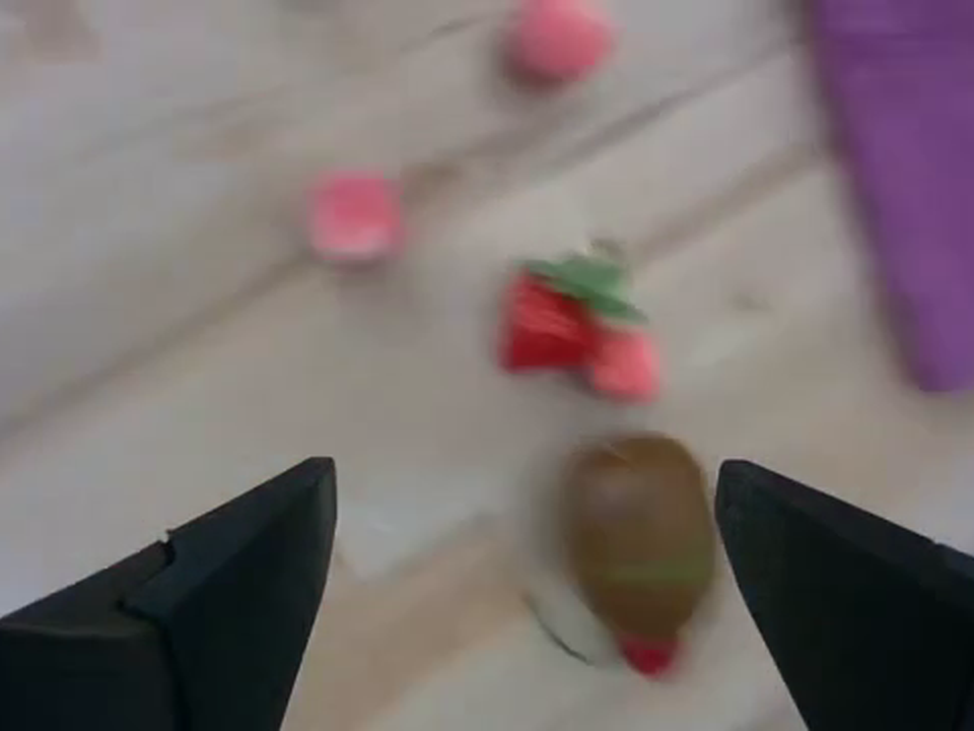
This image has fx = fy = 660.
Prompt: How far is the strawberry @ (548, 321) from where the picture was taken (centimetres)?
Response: 20.8

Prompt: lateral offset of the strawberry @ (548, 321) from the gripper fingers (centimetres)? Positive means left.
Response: -1.4

